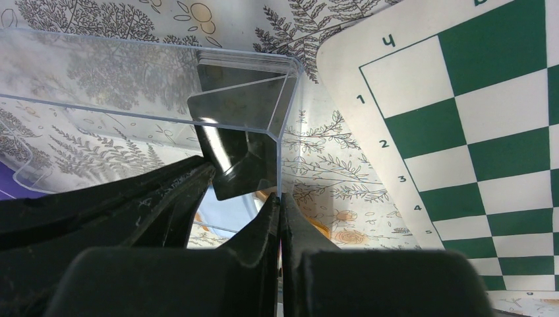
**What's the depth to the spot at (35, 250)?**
3.2 inches

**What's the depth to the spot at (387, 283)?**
1.2 inches

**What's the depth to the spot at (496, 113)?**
5.9 inches

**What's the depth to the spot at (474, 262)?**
10.3 inches

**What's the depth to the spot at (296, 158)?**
8.2 inches

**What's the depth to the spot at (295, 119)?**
7.2 inches

